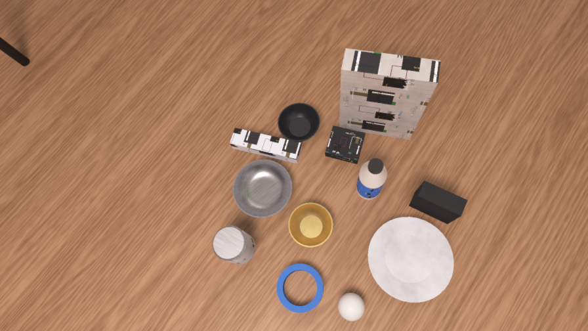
how far apart the surface at 432,116 and the surface at 63,166
Report lengths in inches. Use a full sentence.
A string stretched from the surface at 432,116 to the surface at 63,166 would measure 38.9 inches.
please estimate depth for the plate at pixel 411,259
Report lengths in inches. Use a full sentence.
In camera coordinates, the plate at pixel 411,259 has a depth of 33.1 inches.
does the camera sit more than 80 inches from the box at pixel 344,144
No
In this photo, does the surface at 260,249 lie less than 66 inches from the point the shot was taken from?
Yes
Are the camera and the surface at 432,116 more than 60 inches apart?
No
Where along the depth axis is the surface at 63,166, counting from the camera? Report lengths in inches. Use a full sentence.
The surface at 63,166 is at a depth of 39.8 inches.
Camera-to-surface at 362,137 range? Report lengths in inches. Use a full sentence.
By my estimate, the surface at 362,137 is 36.3 inches from the camera.
camera to the surface at 289,131 distance pls
Report lengths in inches. Use a full sentence.
Relative to the camera, the surface at 289,131 sits at a depth of 38.2 inches.
